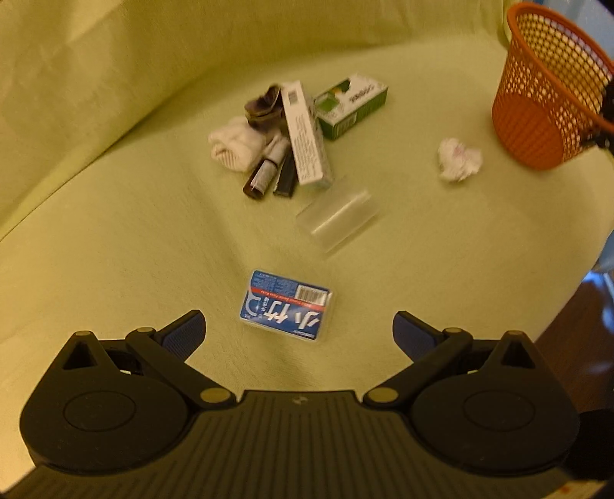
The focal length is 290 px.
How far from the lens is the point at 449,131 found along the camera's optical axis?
1.019 feet

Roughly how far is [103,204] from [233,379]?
0.848ft

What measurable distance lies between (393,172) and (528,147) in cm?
19.4

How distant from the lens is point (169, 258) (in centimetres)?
26.4

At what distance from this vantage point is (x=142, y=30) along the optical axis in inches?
8.58

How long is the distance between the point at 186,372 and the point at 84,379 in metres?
0.03

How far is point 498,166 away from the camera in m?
0.29

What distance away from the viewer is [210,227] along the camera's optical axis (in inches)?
10.92

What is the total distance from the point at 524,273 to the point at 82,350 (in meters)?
0.36

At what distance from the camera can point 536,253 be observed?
0.808 feet

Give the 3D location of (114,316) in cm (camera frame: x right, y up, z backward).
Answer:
(-18.4, -7.3, -23.7)

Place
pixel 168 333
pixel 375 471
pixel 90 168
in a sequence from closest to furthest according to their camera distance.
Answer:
pixel 375 471 → pixel 168 333 → pixel 90 168

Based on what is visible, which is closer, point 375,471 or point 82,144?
point 375,471

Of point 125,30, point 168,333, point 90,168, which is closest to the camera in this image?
point 168,333

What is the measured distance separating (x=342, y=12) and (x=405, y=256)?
0.36 metres

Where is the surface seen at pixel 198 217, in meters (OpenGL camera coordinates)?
(-0.103, 0.027, -0.282)

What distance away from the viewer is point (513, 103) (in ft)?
0.77

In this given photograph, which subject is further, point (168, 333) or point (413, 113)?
point (413, 113)

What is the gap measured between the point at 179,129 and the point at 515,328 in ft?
1.52

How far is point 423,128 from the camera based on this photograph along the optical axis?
31.1cm

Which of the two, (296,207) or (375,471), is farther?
(296,207)

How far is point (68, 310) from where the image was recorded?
9.27 inches

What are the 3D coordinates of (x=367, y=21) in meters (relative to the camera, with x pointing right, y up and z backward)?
(0.111, 0.359, -0.347)
